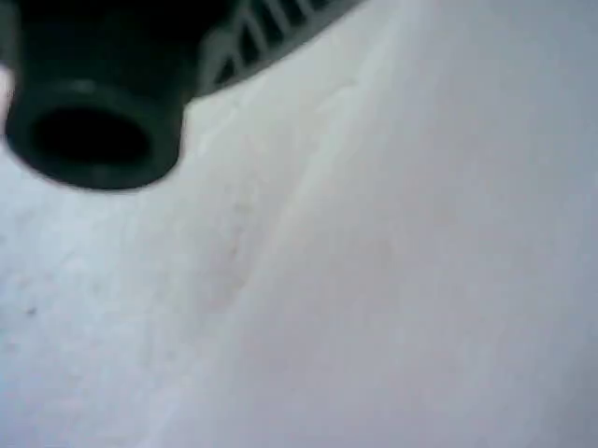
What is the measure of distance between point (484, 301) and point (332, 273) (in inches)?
3.51

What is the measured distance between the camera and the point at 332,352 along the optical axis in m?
0.24

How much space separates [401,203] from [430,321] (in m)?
0.07

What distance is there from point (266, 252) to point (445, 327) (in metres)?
0.11

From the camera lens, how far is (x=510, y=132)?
0.26 metres

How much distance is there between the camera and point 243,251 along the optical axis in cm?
24.5

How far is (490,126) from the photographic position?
0.26 meters

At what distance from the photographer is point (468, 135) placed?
0.857 feet

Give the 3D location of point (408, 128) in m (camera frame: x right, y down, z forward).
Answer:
(0.061, -0.060, 0.261)

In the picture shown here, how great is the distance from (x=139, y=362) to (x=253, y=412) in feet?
0.22

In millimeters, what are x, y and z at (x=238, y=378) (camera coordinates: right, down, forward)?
(-39, 85, 232)

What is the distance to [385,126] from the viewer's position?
261 mm

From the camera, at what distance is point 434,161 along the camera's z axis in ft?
0.85

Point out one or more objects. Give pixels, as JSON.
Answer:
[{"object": "black sleeve", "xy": [94, 131]}]

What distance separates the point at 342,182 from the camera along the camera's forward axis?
0.25 meters
